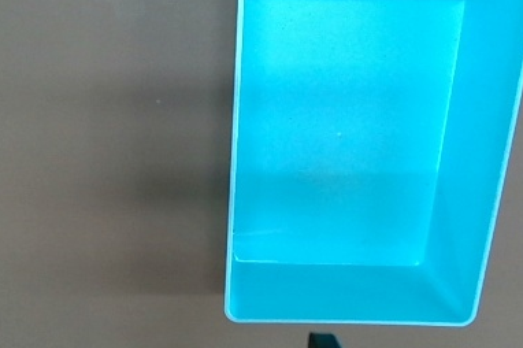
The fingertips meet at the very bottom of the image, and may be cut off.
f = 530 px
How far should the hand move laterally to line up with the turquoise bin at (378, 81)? 20.4 cm to the right
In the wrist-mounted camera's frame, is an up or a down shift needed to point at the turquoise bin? up
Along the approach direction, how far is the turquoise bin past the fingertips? about 38.6 cm
